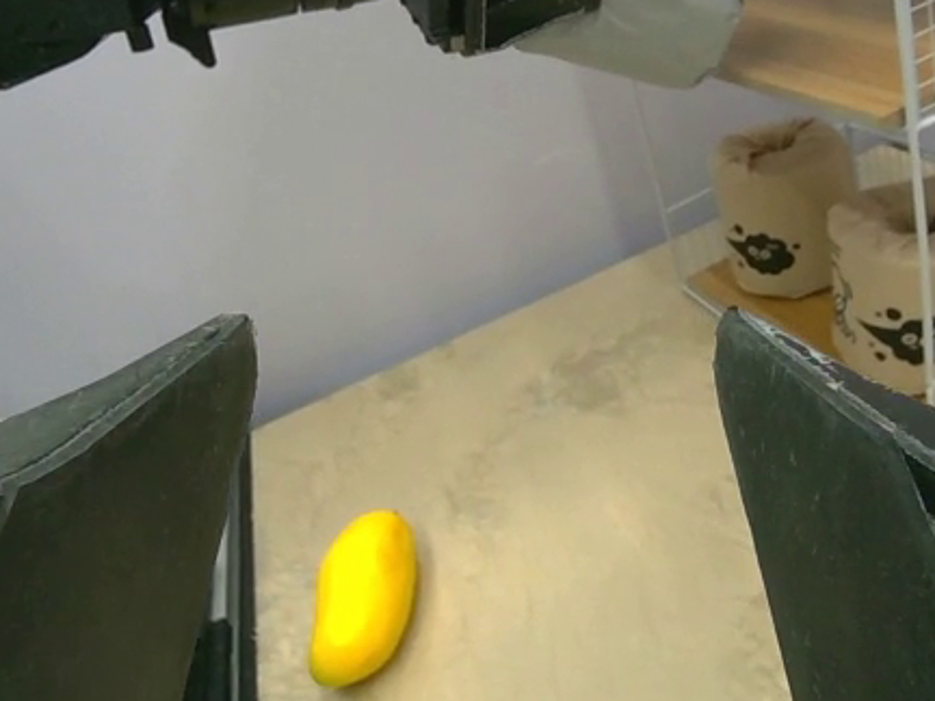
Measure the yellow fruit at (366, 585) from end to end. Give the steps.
Physical size ≈ 10.9 cm
Opposite edges: (355, 683), (375, 511)
Size in pixels = √((375 − 355)² + (683 − 511)²) = 173 px
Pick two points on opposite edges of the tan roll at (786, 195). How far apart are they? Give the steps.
Physical size ≈ 13.9 cm
Opposite edges: (773, 125), (805, 293)
Size in pixels = √((805 − 773)² + (293 − 125)²) = 171 px
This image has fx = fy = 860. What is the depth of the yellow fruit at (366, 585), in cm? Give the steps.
Distance from the camera = focal length × physical size / size in pixels = 860 × 10.9 / 173 = 54.2 cm
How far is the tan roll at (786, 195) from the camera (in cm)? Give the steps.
Distance from the camera = focal length × physical size / size in pixels = 860 × 13.9 / 171 = 69.9 cm
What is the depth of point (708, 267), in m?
0.769
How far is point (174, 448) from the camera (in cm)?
11.2
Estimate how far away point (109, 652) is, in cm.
9.4
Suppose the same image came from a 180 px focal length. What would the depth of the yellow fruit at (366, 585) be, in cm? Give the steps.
Distance from the camera = focal length × physical size / size in pixels = 180 × 10.9 / 173 = 11.3 cm
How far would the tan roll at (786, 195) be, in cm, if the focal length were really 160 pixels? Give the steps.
Distance from the camera = focal length × physical size / size in pixels = 160 × 13.9 / 171 = 13.0 cm
